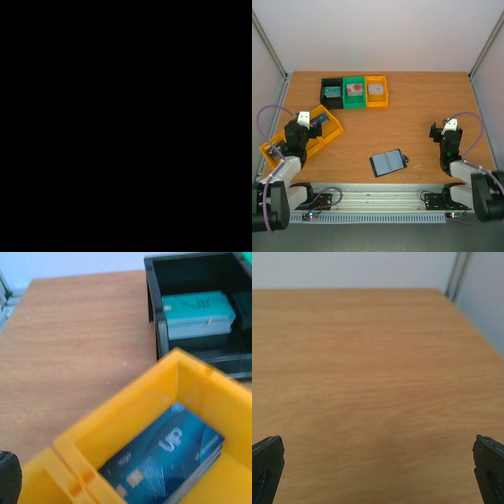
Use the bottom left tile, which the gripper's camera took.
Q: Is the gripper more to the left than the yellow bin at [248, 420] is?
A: yes
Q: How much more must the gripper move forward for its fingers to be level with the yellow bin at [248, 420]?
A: 8.0 cm or so.
